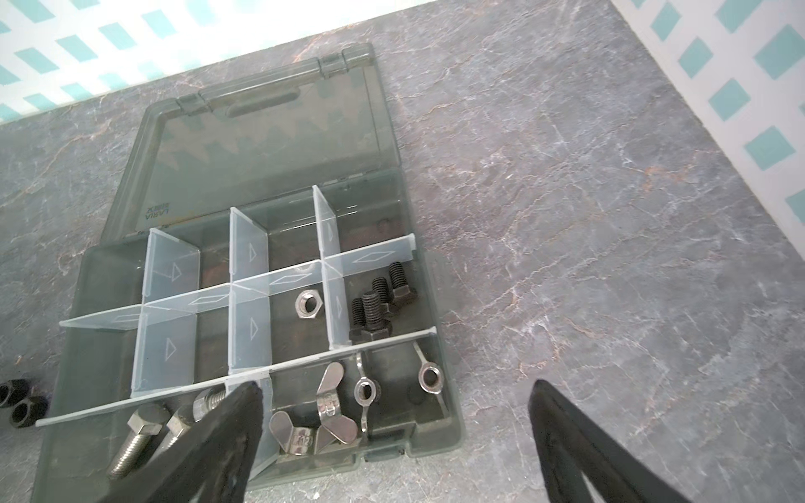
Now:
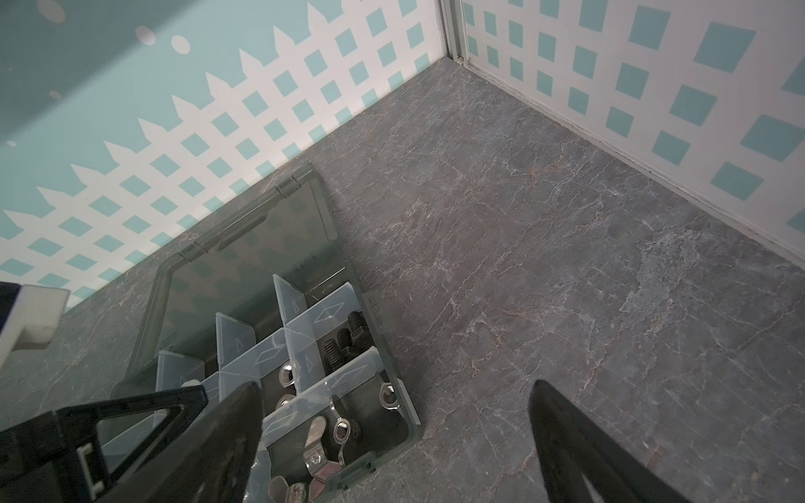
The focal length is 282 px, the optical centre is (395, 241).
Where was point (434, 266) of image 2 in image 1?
[501, 241]
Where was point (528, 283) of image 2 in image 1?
[606, 303]
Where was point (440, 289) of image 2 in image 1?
[503, 271]
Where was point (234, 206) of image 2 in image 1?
[255, 63]
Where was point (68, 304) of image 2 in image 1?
[18, 110]
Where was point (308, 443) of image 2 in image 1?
[322, 390]
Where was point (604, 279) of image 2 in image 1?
[693, 331]
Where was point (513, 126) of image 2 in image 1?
[643, 102]
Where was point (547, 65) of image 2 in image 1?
[717, 35]
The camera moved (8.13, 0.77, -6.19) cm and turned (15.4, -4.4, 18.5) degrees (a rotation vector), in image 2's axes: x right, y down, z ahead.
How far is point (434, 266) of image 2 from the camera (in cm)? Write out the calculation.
Same point in image 1: (501, 241)
Lens distortion: small
With the camera's turn undone = (501, 241) rotated by (-15.4, 4.4, -18.5) degrees = (535, 279)
Disparity in x = 535 - 434 = 101 px
Pixels from centre = 535 - 395 = 140 px
Depth = (focal length * move right - pixels from centre * move ahead) / disparity = (282 * 8.13 - 140 * (-6.19)) / 101 = (2292.66 - (-866.6)) / 101 = 3159.26 / 101 = 31.3 cm
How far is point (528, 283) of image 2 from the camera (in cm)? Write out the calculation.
Same point in image 1: (606, 303)
Lens distortion: small
With the camera's turn undone = (606, 303) rotated by (-15.4, 4.4, -18.5) degrees = (681, 308)
Disparity in x = 681 - 528 = 153 px
Pixels from centre = 681 - 395 = 286 px
Depth = (focal length * move right - pixels from centre * move ahead) / disparity = (282 * 8.13 - 286 * (-6.19)) / 153 = (2292.66 - (-1770.34)) / 153 = 4063 / 153 = 26.6 cm
